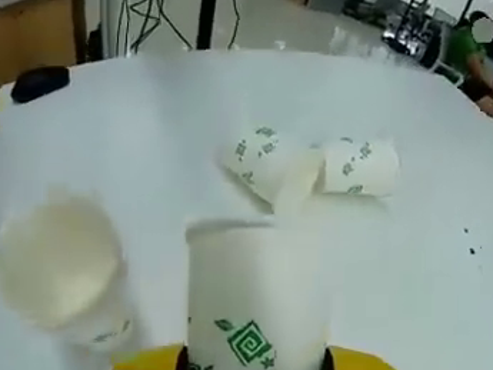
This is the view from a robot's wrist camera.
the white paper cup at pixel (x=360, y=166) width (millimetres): 55
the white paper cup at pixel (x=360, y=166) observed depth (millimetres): 286
